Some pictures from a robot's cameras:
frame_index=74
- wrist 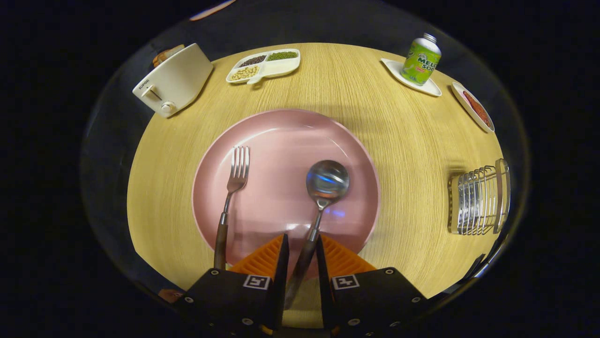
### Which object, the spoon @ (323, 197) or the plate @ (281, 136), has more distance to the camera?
The plate.

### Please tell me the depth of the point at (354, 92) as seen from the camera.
21.4 cm.

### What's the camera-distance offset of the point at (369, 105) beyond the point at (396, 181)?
3.2 cm.

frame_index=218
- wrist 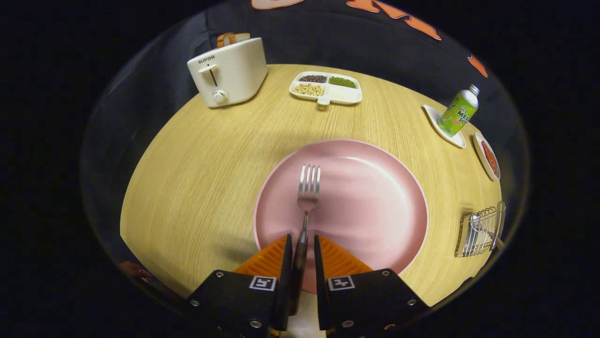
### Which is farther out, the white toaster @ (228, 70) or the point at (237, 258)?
The white toaster @ (228, 70).

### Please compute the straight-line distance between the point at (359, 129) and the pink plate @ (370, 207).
15.6 cm.

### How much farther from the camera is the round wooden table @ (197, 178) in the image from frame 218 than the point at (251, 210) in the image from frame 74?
3.0 cm.

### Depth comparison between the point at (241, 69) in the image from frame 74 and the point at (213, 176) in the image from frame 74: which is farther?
The point at (241, 69) in the image from frame 74.

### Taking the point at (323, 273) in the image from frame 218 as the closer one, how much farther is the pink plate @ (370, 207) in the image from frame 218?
9.9 cm.

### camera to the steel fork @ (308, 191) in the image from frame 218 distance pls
18.3 cm.

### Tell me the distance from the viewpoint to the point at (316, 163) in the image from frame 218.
20.0 cm.

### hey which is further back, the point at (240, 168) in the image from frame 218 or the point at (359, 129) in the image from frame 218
The point at (359, 129) in the image from frame 218.

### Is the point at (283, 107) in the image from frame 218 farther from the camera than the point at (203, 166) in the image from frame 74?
Yes.

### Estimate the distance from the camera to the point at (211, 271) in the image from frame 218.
13.6 cm.

